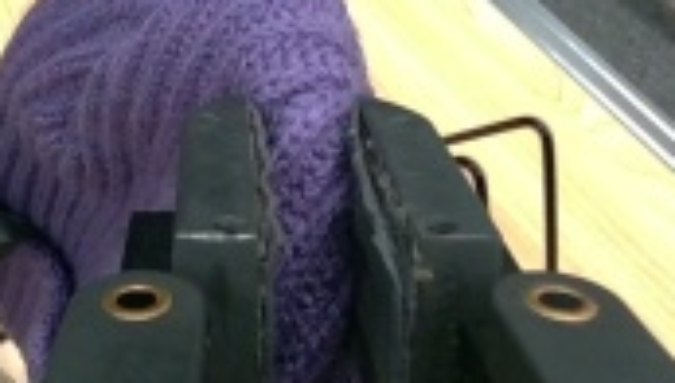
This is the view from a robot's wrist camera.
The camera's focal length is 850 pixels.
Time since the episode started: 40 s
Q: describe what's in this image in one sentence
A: A dark two-fingered gripper is over a purple knitted item on a light wood surface, with a bent dark wire or rod to the right.
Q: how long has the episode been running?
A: 40 s
Q: The point at column 302, row 212 to the beanie at column 146, row 72, how far in mm? Digits only.
A: 52
Q: What is the distance between the camera and point column 536, row 25 in mm? Digits only.
A: 1349
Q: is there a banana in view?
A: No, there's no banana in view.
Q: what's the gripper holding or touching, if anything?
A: Purple knitted fabric is between its fingers, though it's hard to tell whether they're gripping it.
Q: Work out how far the beanie at column 146, row 72 is from the camera's viewpoint. Give it in mm. Digits only.
A: 135
